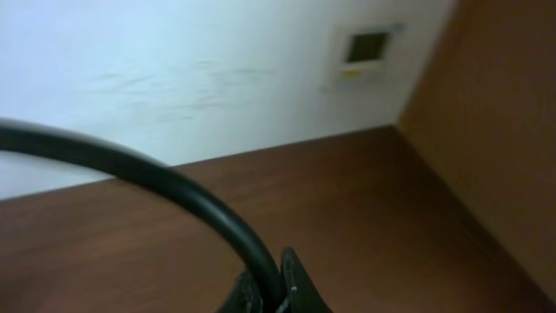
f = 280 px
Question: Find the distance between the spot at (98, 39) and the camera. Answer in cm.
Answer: 34.7 centimetres

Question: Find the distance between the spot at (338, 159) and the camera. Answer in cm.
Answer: 60.7 centimetres

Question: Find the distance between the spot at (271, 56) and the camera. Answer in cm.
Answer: 45.2 centimetres

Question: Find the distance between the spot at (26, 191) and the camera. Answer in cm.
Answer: 47.4 centimetres

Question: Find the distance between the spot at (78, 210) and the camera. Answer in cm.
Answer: 46.9 centimetres

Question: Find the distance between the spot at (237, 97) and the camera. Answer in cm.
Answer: 48.8 centimetres

